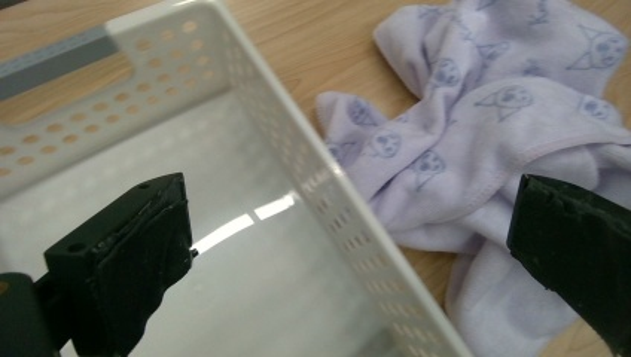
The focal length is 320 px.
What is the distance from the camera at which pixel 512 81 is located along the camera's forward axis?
18.9cm

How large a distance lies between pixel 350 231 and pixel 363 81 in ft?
0.49

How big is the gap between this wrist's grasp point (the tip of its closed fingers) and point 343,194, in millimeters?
58

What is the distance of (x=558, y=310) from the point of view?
0.20 meters

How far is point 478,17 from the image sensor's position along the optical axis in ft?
0.72

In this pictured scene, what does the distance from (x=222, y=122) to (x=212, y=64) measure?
1.71 inches

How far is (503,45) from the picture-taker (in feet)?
0.69

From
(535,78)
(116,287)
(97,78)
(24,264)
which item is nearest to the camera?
(116,287)

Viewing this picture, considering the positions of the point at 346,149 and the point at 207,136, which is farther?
the point at 207,136

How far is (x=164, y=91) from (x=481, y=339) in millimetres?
267

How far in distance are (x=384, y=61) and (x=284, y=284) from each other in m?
0.21

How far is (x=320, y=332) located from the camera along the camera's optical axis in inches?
8.44

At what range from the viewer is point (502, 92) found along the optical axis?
18.6 centimetres

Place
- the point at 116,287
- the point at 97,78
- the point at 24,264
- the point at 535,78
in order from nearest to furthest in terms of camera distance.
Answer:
the point at 116,287 → the point at 535,78 → the point at 24,264 → the point at 97,78

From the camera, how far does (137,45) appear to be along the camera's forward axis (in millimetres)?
188

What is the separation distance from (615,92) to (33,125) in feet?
1.54

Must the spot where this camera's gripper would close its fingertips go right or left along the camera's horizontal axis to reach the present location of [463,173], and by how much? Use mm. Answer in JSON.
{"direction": "right", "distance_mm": 73}

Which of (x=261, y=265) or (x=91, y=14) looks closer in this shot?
(x=261, y=265)

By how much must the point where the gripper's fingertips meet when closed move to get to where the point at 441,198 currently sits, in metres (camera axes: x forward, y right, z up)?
(0.069, 0.060, -0.009)

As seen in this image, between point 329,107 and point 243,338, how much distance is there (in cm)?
16.9

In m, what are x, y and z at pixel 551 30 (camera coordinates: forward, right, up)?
(0.193, 0.142, 0.089)

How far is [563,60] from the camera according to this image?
188 millimetres

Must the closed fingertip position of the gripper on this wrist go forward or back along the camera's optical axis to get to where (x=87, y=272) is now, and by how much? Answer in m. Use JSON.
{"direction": "back", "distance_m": 0.056}

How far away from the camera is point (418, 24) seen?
0.832 feet

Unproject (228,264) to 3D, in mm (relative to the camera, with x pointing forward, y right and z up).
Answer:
(222, -60, -59)

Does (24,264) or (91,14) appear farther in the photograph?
(91,14)

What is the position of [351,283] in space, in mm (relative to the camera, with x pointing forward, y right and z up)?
(225, 25, -73)
